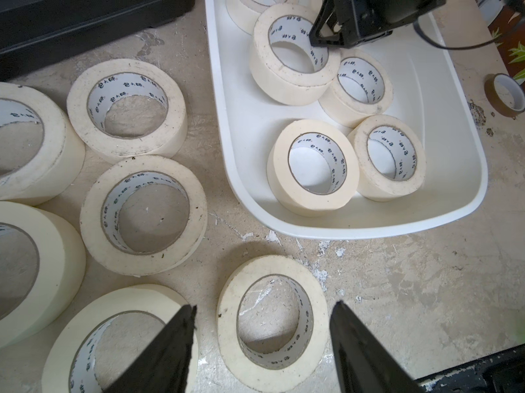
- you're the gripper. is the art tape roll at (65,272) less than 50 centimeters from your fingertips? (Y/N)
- Y
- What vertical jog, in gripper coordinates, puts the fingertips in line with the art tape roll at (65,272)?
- down: 5.8 centimeters
